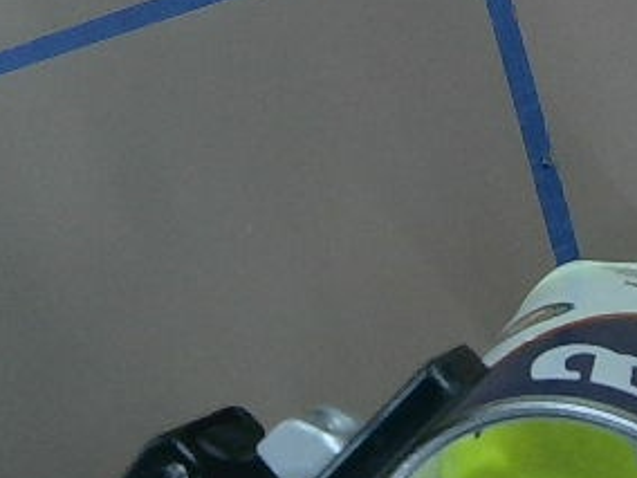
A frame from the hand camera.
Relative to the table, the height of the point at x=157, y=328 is 0.0cm.
